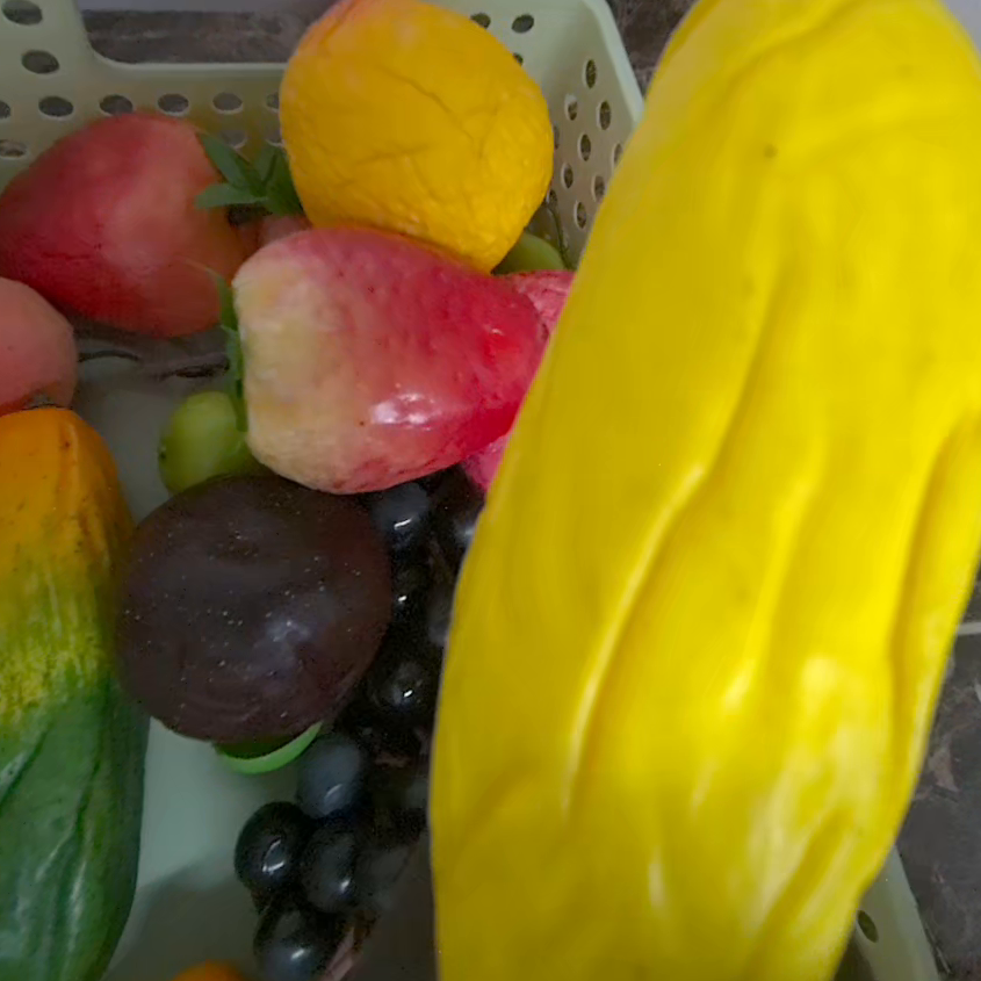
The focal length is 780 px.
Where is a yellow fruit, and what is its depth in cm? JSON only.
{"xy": [417, 125], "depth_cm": 19.5}
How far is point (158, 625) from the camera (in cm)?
16.3
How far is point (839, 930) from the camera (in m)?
0.066
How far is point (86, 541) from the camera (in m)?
0.181
